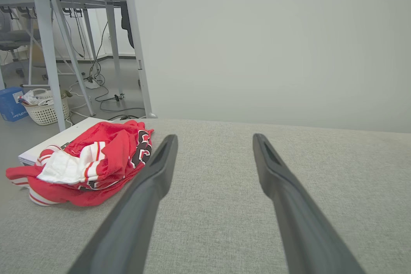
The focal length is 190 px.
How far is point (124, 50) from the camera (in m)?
2.795
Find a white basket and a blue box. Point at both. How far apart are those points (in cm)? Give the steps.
White basket: at (46, 110), depth ~ 114.2 cm
Blue box: at (7, 107), depth ~ 117.8 cm
Difference across the image ~ 31.1 cm
Depth difference = 117.8 - 114.2 = 3.6 cm
Total distance = sqrt(difference across the image**2 + depth difference**2) = sqrt(31.1**2 + 3.6**2) = 31.3 cm
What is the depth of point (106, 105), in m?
1.475
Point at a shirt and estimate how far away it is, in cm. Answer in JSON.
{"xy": [87, 169], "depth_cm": 22.5}
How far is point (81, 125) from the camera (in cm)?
83.0
